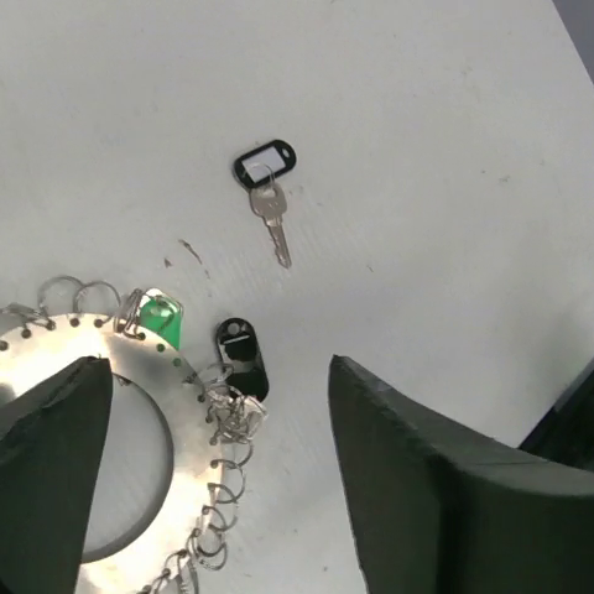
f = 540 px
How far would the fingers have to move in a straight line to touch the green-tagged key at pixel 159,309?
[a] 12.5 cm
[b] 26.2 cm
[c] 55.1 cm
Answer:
[a]
